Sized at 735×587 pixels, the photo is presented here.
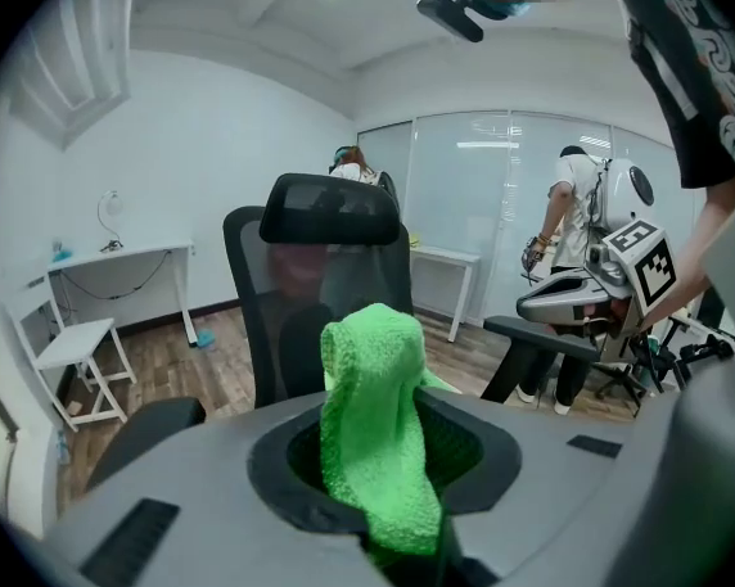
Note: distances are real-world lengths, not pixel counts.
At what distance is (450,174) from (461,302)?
1.56 metres

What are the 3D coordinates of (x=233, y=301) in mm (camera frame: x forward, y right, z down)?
(2055, -1575, 88)

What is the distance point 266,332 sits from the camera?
16.46 inches

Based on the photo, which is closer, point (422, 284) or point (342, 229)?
point (342, 229)

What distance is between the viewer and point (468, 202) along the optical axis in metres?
1.93

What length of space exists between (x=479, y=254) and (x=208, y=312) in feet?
10.24

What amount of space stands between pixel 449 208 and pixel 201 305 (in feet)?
9.91

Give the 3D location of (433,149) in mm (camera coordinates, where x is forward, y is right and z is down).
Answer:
(2013, 797, -1807)

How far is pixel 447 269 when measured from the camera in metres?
2.21

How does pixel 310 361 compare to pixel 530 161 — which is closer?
pixel 310 361

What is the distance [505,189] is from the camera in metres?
1.63

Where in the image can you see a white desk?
(144, 248)

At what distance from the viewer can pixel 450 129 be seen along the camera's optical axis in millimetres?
1805

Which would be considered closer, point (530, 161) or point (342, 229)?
point (342, 229)

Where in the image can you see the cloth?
[374, 438]

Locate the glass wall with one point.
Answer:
[527, 181]

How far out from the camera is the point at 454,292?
2217 millimetres

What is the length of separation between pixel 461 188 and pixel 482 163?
36.8 centimetres

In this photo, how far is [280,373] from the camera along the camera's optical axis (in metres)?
0.41

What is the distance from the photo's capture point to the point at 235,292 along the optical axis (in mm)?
2064
